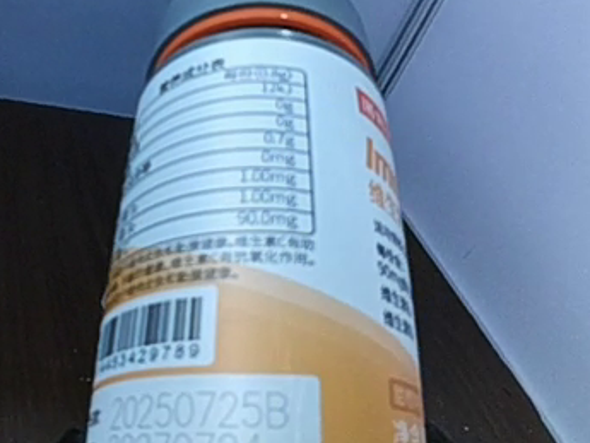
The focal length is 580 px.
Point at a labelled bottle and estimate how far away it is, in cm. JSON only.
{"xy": [257, 426], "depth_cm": 6.3}
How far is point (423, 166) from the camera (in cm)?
86.0
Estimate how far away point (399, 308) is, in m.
0.08
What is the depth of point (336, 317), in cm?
7.3
